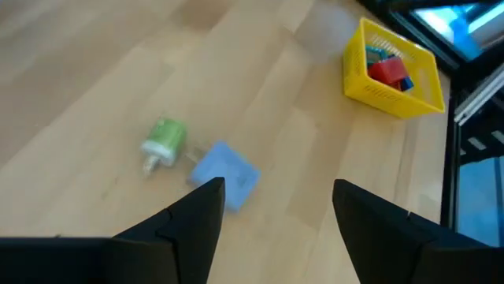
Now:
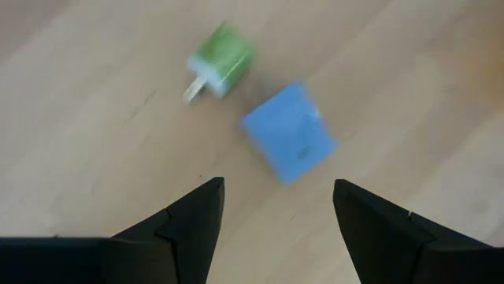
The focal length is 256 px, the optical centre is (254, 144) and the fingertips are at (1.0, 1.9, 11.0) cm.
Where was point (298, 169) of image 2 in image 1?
[240, 196]
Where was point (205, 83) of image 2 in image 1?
[159, 154]
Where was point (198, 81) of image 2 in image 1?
[151, 157]
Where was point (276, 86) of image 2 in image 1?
[208, 147]
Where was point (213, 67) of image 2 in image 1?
[161, 144]
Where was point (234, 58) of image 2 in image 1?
[175, 134]
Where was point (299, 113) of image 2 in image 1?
[232, 157]
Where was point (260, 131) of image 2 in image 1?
[206, 175]
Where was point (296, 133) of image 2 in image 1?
[233, 171]
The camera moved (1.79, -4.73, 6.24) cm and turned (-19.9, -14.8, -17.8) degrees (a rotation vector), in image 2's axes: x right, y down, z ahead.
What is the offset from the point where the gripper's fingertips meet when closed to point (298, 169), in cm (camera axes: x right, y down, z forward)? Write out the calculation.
In image 1: (240, 196)
Lens distortion: small
Corrected for the turn = (240, 196) rotated by (19.9, 14.8, 17.8) degrees = (305, 111)
Disparity in y = 111 − 169 = -58 px
Pixels from centre = 111 − 144 = -33 px
Depth = (focal length × move down − pixels from centre × move ahead) / disparity = (256 × (-4.73) − (-33) × 6.24) / (-58) = (-1210.88 − (-205.92)) / (-58) = -1004.96 / (-58) = 17.3 cm
Right of the camera = (x − centre x) × depth / focal length = (298 − 254) × 17.3 / 256 = 3.0 cm
Down from the camera = (y − centre y) × depth / focal length = (169 − 144) × 17.3 / 256 = 1.7 cm
Offset = (right, down, depth) − fingertips = (3.0, 1.7, 17.3) − (1.0, 1.9, 11.0) = (2.0, -0.2, 6.3) cm
Between the fingers? no
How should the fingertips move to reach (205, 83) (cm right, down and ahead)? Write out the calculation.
In image 1: (159, 154)
Lens distortion: small
Corrected for the turn = (159, 154) rotated by (19.9, 14.8, 17.8) degrees = (241, 45)
Disparity in y = 45 − 83 = -38 px
Pixels from centre = 45 − 144 = -99 px
Depth = (focal length × move down − pixels from centre × move ahead) / disparity = (256 × (-4.73) − (-99) × 6.24) / (-38) = (-1210.88 − (-617.76)) / (-38) = -593.12 / (-38) = 15.6 cm
Right of the camera = (x − centre x) × depth / focal length = (205 − 254) × 15.6 / 256 = -3.0 cm
Down from the camera = (y − centre y) × depth / focal length = (83 − 144) × 15.6 / 256 = -3.7 cm
Offset = (right, down, depth) − fingertips = (-3.0, -3.7, 15.6) − (1.0, 1.9, 11.0) = (-4.0, -5.6, 4.6) cm
Between the fingers? no
